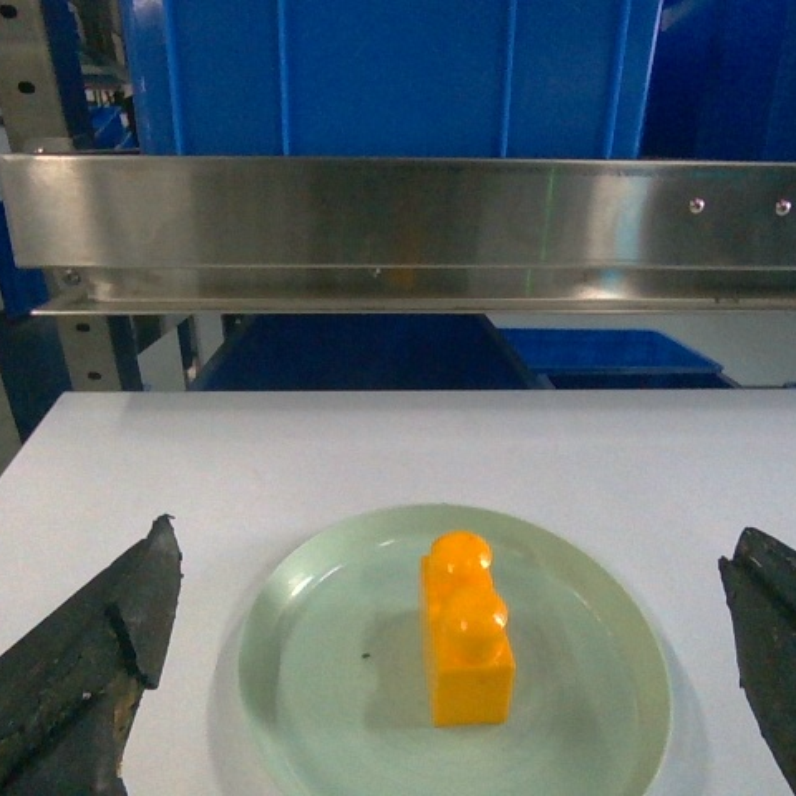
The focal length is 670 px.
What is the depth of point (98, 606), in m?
0.081
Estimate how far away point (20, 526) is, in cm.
38.6
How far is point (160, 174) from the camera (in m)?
0.408
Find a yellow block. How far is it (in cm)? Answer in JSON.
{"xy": [466, 630], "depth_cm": 25.7}
